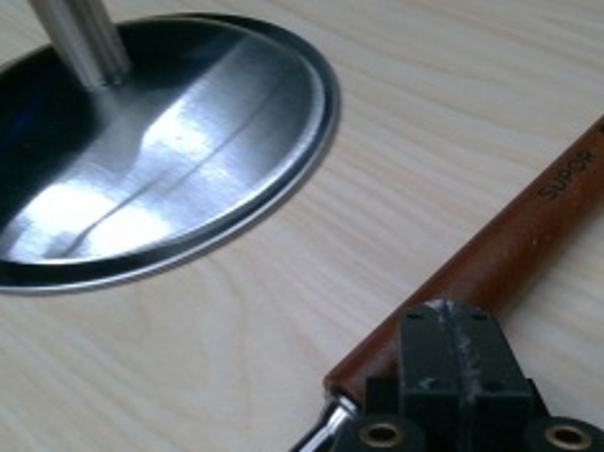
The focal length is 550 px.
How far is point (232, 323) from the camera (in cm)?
13.9
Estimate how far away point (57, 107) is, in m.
0.187
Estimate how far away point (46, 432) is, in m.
0.124
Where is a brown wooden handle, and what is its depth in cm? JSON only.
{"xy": [488, 275], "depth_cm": 11.2}
